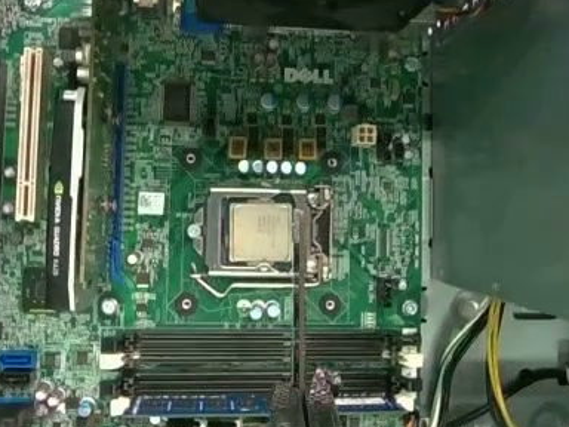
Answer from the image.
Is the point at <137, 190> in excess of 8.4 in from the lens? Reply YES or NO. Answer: YES.
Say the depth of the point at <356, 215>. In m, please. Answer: 0.316 m.
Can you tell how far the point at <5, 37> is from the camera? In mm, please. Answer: 291 mm.
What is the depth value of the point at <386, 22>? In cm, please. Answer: 25.5 cm.
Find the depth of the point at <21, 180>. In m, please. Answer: 0.278 m.
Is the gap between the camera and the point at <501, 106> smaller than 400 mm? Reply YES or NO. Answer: YES.
